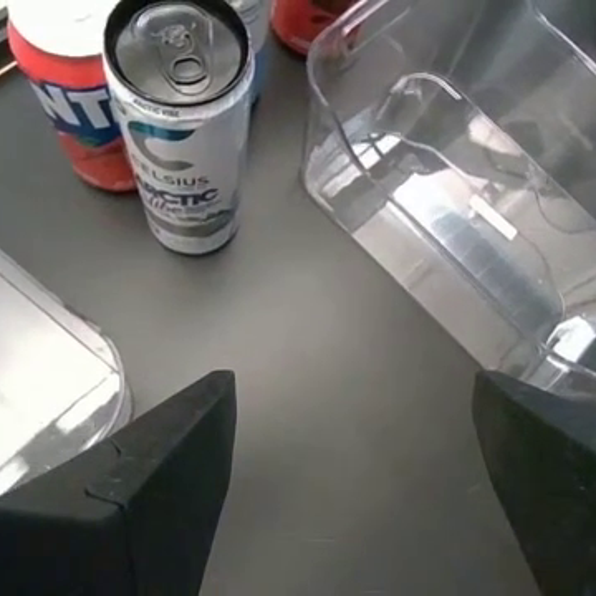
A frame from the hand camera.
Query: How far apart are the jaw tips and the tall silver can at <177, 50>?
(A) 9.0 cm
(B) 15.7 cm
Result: B
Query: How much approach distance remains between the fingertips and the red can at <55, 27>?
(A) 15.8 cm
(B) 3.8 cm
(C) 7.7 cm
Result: A
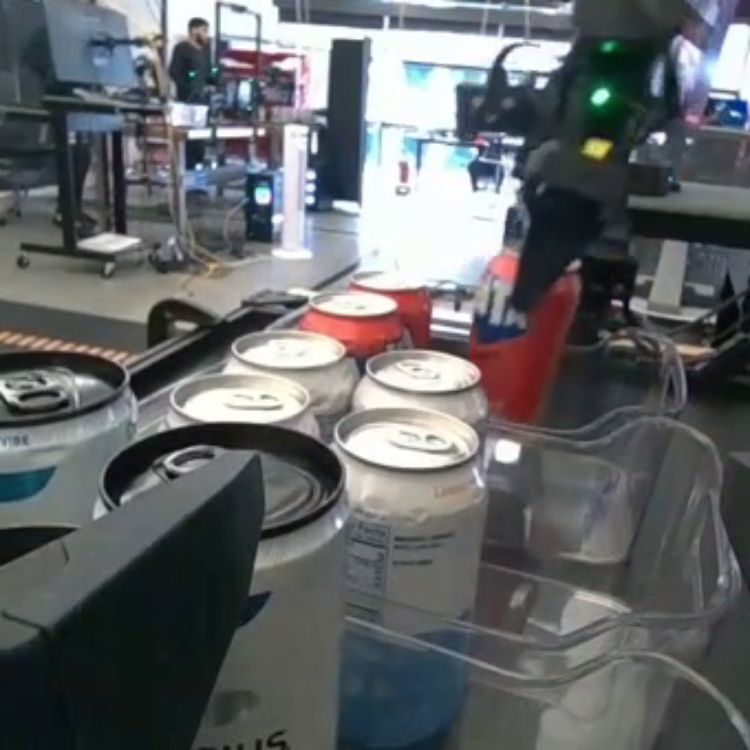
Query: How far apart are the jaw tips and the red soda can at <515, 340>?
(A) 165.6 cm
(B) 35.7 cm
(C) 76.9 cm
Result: B
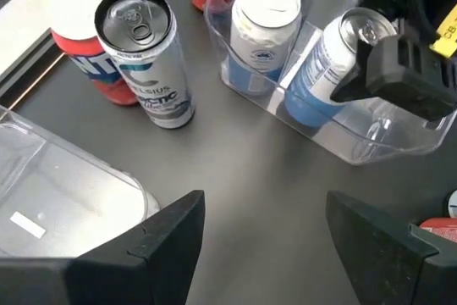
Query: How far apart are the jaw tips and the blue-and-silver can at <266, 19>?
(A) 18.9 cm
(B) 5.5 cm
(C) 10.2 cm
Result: A
